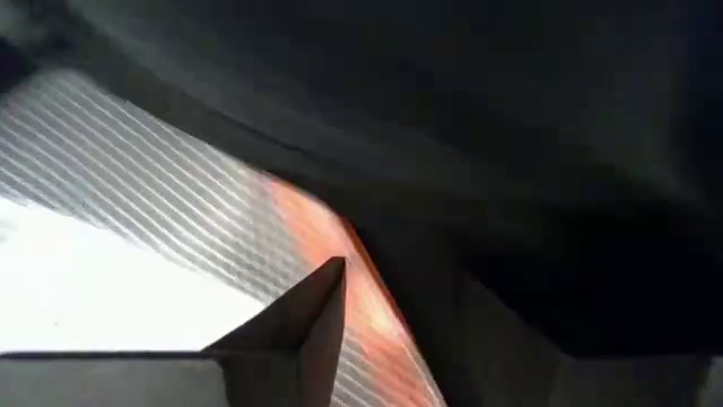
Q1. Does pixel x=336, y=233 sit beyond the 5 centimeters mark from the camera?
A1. Yes

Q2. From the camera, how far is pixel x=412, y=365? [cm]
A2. 10.5 centimeters

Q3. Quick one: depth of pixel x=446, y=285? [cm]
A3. 10.4 centimeters

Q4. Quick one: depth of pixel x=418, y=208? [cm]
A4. 10.4 centimeters

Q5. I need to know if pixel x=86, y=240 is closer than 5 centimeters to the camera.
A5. No

